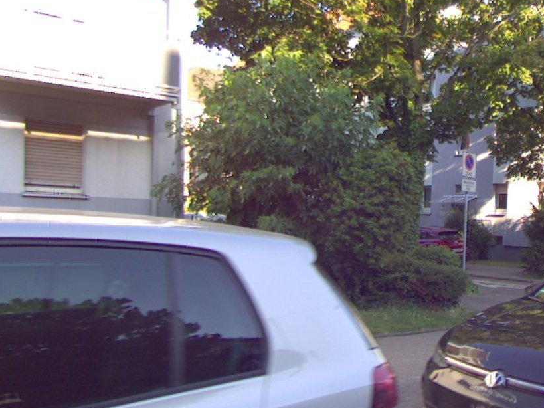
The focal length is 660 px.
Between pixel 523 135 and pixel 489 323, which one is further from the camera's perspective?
pixel 523 135

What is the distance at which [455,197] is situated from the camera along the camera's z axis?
30691mm

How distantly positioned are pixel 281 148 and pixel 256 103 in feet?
5.27

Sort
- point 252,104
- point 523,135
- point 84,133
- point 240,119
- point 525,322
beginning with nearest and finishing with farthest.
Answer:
point 525,322 → point 240,119 → point 252,104 → point 84,133 → point 523,135

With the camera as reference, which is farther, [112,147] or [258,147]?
[112,147]

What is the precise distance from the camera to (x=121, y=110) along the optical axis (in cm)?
1385

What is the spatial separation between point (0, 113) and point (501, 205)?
883 inches

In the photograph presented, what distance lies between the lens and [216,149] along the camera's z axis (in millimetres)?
10706

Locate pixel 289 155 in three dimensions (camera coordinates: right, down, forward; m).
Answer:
(0.31, -0.73, 10.57)

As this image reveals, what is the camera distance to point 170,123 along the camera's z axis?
39.6 feet

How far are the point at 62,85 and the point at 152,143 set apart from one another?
6.40ft

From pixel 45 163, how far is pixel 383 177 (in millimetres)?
6801

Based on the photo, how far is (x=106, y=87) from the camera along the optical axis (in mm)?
12159

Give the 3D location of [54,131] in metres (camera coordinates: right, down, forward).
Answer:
(-4.06, -1.30, 13.51)

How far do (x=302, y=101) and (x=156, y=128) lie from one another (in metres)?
4.47

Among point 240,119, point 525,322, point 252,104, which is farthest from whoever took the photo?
point 252,104

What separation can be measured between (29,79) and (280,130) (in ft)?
15.8

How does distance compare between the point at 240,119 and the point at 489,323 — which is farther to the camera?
the point at 240,119

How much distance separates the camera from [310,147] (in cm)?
1042

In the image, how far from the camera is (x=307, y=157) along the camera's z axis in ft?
35.1

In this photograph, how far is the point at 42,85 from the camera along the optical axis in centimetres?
1303

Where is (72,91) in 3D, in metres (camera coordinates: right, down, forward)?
(-3.67, -2.01, 13.30)

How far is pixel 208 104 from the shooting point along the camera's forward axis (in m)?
12.0
